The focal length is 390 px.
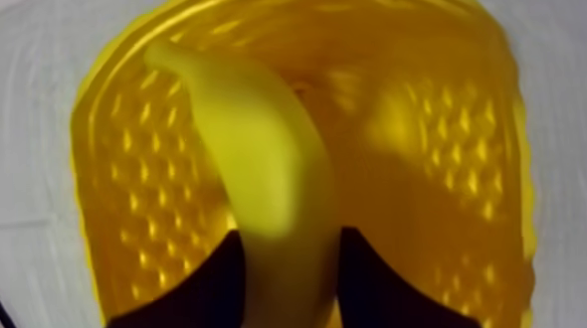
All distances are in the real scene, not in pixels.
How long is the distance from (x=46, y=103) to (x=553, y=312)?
1.367 feet

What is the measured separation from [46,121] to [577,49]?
15.93 inches

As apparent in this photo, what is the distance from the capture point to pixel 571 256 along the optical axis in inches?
8.44

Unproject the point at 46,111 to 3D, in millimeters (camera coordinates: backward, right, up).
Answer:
(-262, -198, 42)

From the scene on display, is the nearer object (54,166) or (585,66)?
(585,66)

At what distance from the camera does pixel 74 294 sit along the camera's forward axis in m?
0.261

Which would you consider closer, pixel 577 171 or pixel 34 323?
pixel 577 171

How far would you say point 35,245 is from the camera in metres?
0.266

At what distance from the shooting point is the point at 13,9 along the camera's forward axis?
26.6cm

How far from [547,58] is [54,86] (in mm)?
366

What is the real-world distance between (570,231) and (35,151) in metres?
0.408

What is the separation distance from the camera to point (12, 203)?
26.9 cm

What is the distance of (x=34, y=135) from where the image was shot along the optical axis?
0.865ft

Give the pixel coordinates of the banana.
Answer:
(261, 141)

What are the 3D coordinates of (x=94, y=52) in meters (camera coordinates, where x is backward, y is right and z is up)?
(-0.255, -0.150, 0.084)

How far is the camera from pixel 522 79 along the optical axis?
0.219 metres

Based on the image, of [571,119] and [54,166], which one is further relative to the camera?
[54,166]

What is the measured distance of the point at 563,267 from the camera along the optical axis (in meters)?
0.215
